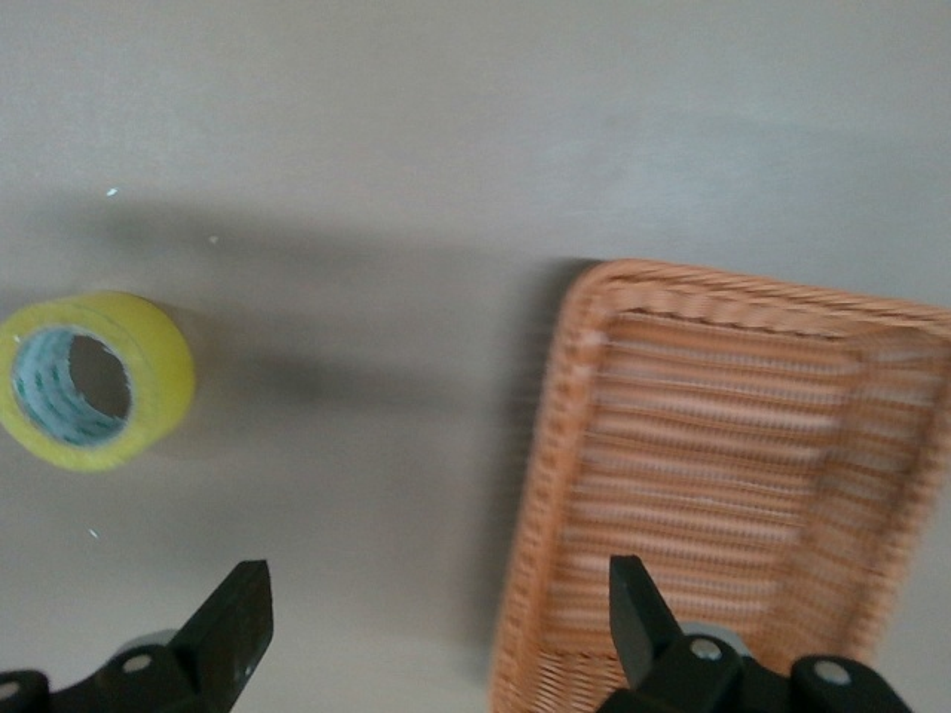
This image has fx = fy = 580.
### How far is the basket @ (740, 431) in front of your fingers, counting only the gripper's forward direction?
22.6 centimeters

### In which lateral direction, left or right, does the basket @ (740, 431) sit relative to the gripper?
right

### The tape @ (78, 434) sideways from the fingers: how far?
left by 25.3 centimeters

